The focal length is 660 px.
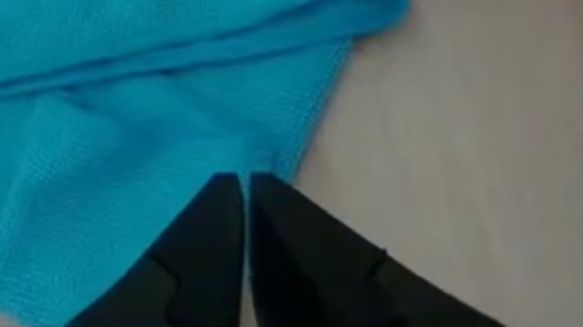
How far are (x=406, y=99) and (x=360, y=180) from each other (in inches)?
1.13

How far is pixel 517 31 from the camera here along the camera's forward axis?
20.4 cm

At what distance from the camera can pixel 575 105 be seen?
0.194m

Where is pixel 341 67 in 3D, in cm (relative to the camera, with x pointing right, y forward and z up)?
(1.5, 21.0, 3.1)

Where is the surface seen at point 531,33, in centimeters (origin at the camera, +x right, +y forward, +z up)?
(7.0, 20.3, 3.9)

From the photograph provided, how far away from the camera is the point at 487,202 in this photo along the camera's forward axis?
0.191m

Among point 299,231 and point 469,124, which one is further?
point 469,124

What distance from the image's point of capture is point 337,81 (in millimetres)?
210

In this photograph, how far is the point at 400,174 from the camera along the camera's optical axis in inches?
7.77

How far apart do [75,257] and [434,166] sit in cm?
10.9

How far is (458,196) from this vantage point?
19.3cm

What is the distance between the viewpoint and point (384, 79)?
0.680ft

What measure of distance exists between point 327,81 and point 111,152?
0.071 m

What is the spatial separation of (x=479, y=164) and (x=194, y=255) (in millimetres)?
136

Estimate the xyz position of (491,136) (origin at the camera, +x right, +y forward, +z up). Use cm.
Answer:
(5.6, 19.6, 0.8)

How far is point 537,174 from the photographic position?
0.626 feet

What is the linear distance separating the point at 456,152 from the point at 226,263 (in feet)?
0.441

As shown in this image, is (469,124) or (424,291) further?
(469,124)

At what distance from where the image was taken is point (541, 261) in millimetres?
184

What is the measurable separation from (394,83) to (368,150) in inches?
0.89

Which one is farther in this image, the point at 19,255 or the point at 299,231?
the point at 19,255
